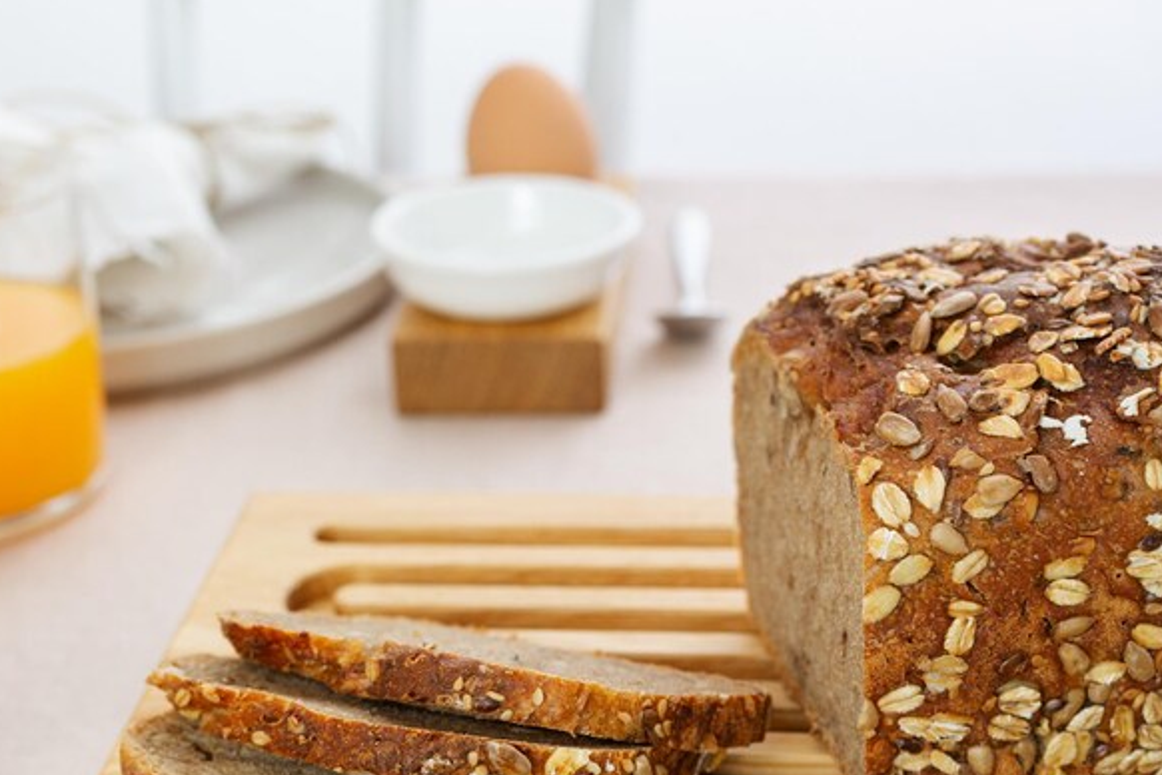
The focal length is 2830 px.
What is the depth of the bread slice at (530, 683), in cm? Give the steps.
Edges: (224, 631), (767, 724)
Real span ≈ 11.3 cm
Span in the image = √((767 − 224)² + (724 − 631)²) = 551 px
Depth = focal length × real span ÷ span in the image = 2830 × 11.3 ÷ 551 = 58.0 cm
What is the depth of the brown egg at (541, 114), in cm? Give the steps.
Edges: (464, 144), (598, 145)
Real span ≈ 4.2 cm
Span in the image = √((598 − 464)² + (145 − 144)²) = 134 px
Depth = focal length × real span ÷ span in the image = 2830 × 4.2 ÷ 134 = 88.7 cm
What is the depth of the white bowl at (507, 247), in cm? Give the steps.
Edges: (372, 230), (640, 230)
Real span ≈ 7.9 cm
Span in the image = 640 − 372 = 268 px
Depth = focal length × real span ÷ span in the image = 2830 × 7.9 ÷ 268 = 83.4 cm
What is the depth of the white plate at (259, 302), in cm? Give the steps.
Edges: (101, 356), (372, 236)
Real span ≈ 9.0 cm
Span in the image = √((372 − 101)² + (356 − 236)²) = 296 px
Depth = focal length × real span ÷ span in the image = 2830 × 9.0 ÷ 296 = 86.0 cm
